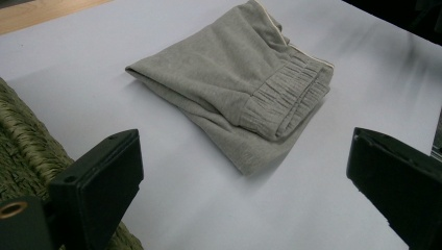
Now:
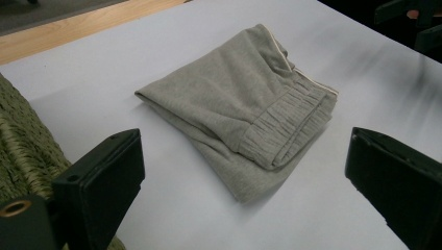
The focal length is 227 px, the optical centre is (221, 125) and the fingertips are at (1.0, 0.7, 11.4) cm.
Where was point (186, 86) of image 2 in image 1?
[179, 62]
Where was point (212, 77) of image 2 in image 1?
[206, 53]
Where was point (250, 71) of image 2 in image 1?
[245, 45]
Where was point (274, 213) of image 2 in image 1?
[280, 184]
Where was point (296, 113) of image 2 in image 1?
[296, 84]
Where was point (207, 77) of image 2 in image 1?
[201, 53]
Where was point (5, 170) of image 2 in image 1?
out of view
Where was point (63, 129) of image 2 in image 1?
[47, 110]
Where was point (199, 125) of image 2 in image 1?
[197, 99]
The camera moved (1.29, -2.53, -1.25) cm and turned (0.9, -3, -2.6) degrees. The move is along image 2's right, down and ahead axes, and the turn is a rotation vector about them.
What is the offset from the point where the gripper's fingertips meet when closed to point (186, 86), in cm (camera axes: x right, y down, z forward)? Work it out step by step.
Same point in image 1: (179, 62)
Lens distortion: small
Corrected for the turn = (179, 62) rotated by (-0.9, 3, 2.6) degrees = (194, 65)
Disparity in y = 65 − 86 = -21 px
Pixels from centre = 65 − 125 = -60 px
Depth = (focal length × move down − pixels from centre × move ahead) / disparity = (227 × (-2.53) − (-60) × (-1.25)) / (-21) = (-574.31 − 75) / (-21) = -649.31 / (-21) = 30.9 cm
Right of the camera = (x − centre x) × depth / focal length = (186 − 221) × 30.9 / 227 = -4.8 cm
Down from the camera = (y − centre y) × depth / focal length = (86 − 125) × 30.9 / 227 = -5.3 cm
Offset = (right, down, depth) − fingertips = (-4.8, -5.3, 30.9) − (1.0, 0.7, 11.4) = (-5.8, -6.0, 19.5) cm
Would closing now pinch that exact spot? no
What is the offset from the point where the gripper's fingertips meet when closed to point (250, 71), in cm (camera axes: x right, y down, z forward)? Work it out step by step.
Same point in image 1: (245, 45)
Lens distortion: small
Corrected for the turn = (245, 45) rotated by (-0.9, 3, 2.6) degrees = (260, 50)
Disparity in y = 50 − 71 = -21 px
Pixels from centre = 50 − 125 = -75 px
Depth = (focal length × move down − pixels from centre × move ahead) / disparity = (227 × (-2.53) − (-75) × (-1.25)) / (-21) = (-574.31 − 93.75) / (-21) = -668.06 / (-21) = 31.8 cm
Right of the camera = (x − centre x) × depth / focal length = (250 − 221) × 31.8 / 227 = 4.1 cm
Down from the camera = (y − centre y) × depth / focal length = (71 − 125) × 31.8 / 227 = -7.6 cm
Offset = (right, down, depth) − fingertips = (4.1, -7.6, 31.8) − (1.0, 0.7, 11.4) = (3.1, -8.3, 20.4) cm
Would closing now pinch that exact spot? no
